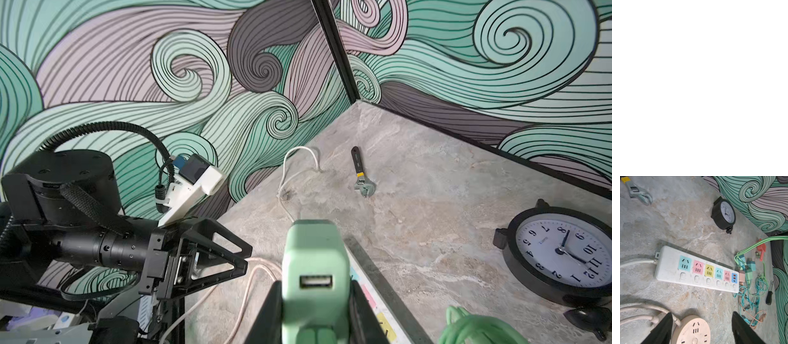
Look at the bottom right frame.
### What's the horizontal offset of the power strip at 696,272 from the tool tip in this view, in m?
left 0.014 meters

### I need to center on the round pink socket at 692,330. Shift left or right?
left

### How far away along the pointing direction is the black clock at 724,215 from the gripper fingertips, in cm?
about 35.5 centimeters

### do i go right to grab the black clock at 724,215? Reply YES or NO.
YES

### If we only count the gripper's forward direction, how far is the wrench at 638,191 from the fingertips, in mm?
about 211 millimeters

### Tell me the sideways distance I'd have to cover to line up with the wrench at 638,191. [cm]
left 14.9 centimeters

